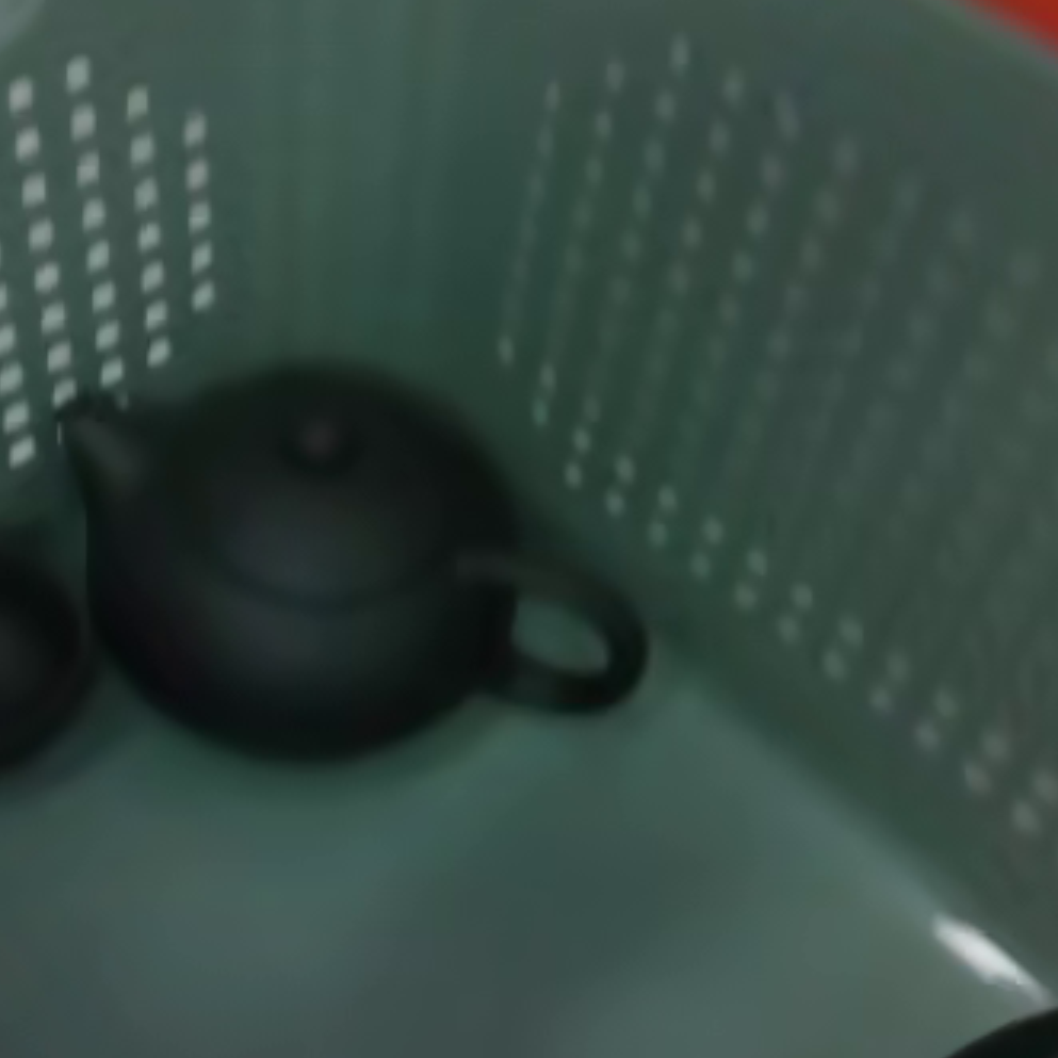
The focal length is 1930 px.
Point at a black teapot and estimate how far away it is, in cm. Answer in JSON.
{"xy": [311, 576], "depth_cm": 33.7}
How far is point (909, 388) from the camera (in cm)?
28.4
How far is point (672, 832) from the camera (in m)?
0.359
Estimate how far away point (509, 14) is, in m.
0.297
